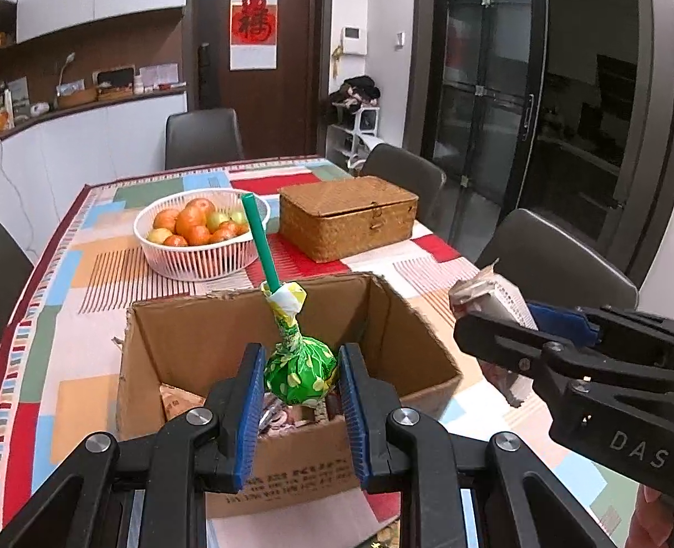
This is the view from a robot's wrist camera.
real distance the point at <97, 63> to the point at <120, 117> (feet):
1.6
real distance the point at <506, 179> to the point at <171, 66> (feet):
6.5
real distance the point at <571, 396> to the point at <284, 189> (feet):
2.0
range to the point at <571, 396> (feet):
0.3
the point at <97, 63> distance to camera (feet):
4.5
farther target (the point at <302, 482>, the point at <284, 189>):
point at <284, 189>
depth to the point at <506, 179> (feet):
4.8
